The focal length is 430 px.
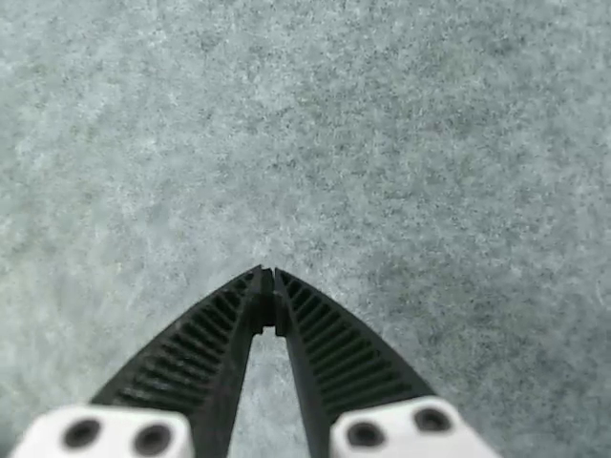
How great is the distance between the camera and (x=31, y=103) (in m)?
0.17

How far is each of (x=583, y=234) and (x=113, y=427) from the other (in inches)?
6.20

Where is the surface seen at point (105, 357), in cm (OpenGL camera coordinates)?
(-7.4, -5.1, -16.6)

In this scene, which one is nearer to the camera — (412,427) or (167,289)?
(412,427)

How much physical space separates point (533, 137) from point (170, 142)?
5.23 inches

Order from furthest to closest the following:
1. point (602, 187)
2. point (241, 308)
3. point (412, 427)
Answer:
point (602, 187) > point (241, 308) > point (412, 427)

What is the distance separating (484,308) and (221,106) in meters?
0.12

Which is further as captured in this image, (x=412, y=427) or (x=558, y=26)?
(x=558, y=26)

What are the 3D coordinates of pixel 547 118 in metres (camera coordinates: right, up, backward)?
(0.088, 0.037, -0.155)

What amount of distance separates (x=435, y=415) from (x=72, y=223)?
0.15 metres

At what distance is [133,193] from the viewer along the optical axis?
16.6 centimetres

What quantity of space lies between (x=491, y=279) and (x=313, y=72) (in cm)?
9.9

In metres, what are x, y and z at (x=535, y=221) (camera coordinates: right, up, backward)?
(0.084, 0.000, -0.156)

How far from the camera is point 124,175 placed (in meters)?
0.17

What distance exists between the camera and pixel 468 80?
0.16m

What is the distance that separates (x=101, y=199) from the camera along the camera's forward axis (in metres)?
0.17

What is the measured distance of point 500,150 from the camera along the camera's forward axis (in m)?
0.16

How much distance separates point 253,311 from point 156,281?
6.3 centimetres

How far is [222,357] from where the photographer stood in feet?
0.31

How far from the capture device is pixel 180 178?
16.5 centimetres

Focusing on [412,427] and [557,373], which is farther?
[557,373]

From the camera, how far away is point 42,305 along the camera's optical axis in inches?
6.64

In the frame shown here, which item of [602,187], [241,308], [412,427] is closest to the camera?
[412,427]
